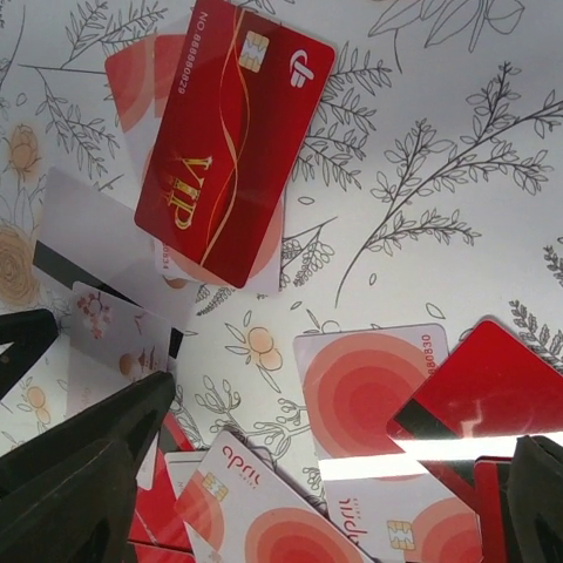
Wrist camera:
Where do I need to move, side to side and up and down, to be pointing at the red VIP card at (253, 69)?
(1) 2.5 centimetres to the right, 6.5 centimetres down
(2) 2.5 centimetres to the right, 6.5 centimetres up
(3) 2.5 centimetres to the left, 6.5 centimetres up
(4) 2.5 centimetres to the left, 6.5 centimetres down
Answer: (3)
pointing line of jaws within 4 centimetres of the white VIP card at (239, 507)
(1) No
(2) Yes
Answer: (1)
How far is the white VIP card at (239, 507) beyond where the jaws currently end, along the gripper axis?
(1) 3.3 centimetres
(2) 7.2 centimetres
(3) 15.9 centimetres
(4) 34.9 centimetres
Answer: (2)
How far must I push the gripper forward so the fingertips line up with the red VIP card at (253, 69)?
(1) 10.4 centimetres
(2) 6.2 centimetres
(3) 2.2 centimetres
(4) 3.7 centimetres
Answer: (1)
